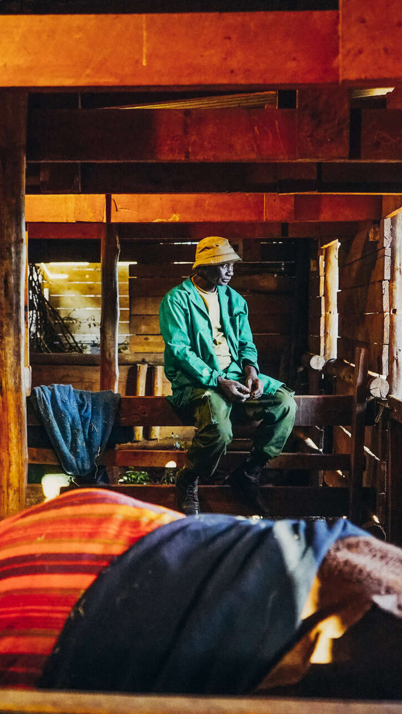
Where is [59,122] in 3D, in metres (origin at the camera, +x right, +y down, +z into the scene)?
(-0.92, -1.52, 3.45)

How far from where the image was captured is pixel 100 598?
108 cm

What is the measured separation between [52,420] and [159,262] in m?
5.40

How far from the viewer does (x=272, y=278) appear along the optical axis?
933 centimetres

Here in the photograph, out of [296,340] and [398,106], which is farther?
[296,340]

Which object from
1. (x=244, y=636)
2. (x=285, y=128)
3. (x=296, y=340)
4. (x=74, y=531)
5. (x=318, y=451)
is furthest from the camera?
(x=296, y=340)

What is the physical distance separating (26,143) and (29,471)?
351cm

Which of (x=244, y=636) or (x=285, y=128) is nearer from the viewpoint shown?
(x=244, y=636)

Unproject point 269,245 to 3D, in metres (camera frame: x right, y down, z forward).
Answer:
(1.20, -1.94, 9.23)

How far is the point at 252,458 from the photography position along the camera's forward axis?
4.42 m

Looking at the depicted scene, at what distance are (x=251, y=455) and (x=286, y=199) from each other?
269 centimetres

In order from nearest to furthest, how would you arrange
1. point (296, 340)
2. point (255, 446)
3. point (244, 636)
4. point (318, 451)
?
point (244, 636) < point (255, 446) < point (318, 451) < point (296, 340)

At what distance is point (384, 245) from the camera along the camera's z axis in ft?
16.7

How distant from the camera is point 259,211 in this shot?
5611 mm

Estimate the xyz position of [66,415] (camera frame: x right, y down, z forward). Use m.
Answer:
(-1.14, 0.50, 4.51)

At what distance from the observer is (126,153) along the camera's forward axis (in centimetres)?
334

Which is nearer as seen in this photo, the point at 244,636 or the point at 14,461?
the point at 244,636

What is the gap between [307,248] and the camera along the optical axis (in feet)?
29.4

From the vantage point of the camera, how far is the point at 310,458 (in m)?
4.98

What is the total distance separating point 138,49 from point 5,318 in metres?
1.88

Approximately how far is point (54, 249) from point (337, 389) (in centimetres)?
553

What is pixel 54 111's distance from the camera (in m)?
3.44

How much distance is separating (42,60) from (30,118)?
3.92 ft
